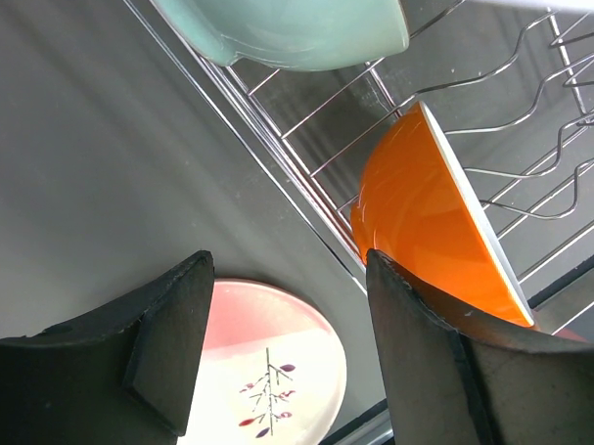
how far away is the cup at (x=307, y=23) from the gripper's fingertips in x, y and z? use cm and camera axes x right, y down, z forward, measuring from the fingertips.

[0.5, -7.1, -4.4]

